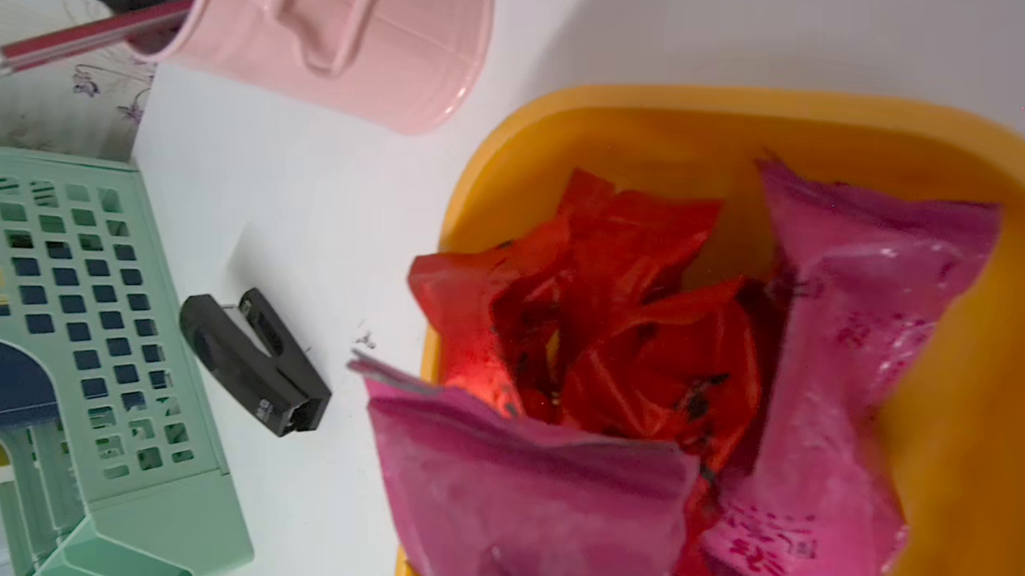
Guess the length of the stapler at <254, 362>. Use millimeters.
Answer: Measured along its longest side, the stapler at <254, 362> is about 100 mm.
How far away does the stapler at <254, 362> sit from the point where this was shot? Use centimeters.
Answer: The stapler at <254, 362> has a depth from the camera of 31.3 cm.
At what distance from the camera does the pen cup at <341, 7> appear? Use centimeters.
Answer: The pen cup at <341, 7> sits 18.2 cm from the camera.
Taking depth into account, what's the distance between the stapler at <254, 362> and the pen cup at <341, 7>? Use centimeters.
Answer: As the crow flies, the stapler at <254, 362> to the pen cup at <341, 7> is 19.6 cm.
